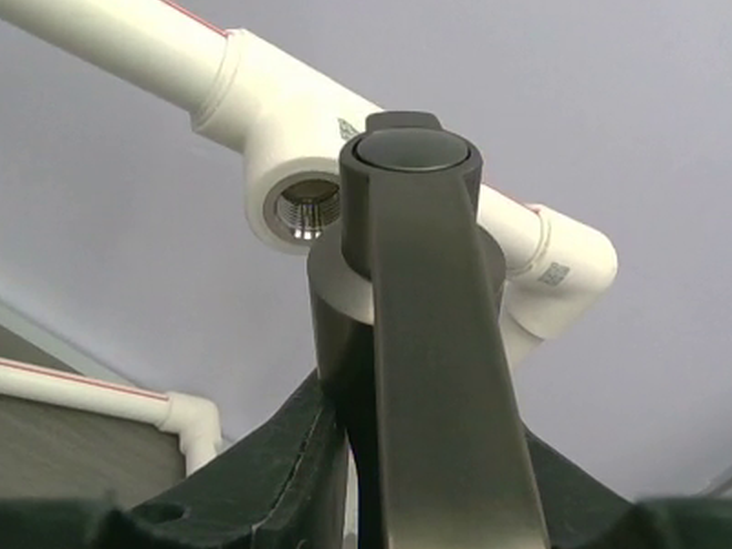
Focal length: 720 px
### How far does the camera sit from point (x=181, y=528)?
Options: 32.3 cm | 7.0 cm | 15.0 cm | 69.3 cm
7.0 cm

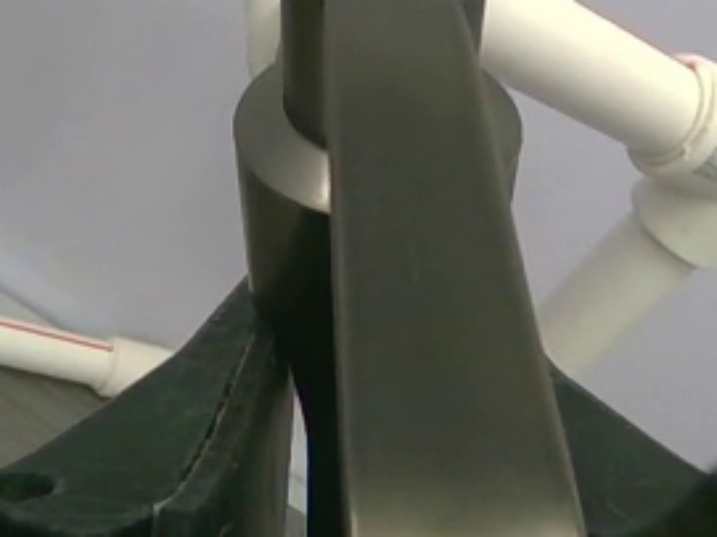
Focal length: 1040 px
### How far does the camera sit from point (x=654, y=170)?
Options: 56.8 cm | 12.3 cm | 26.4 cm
26.4 cm

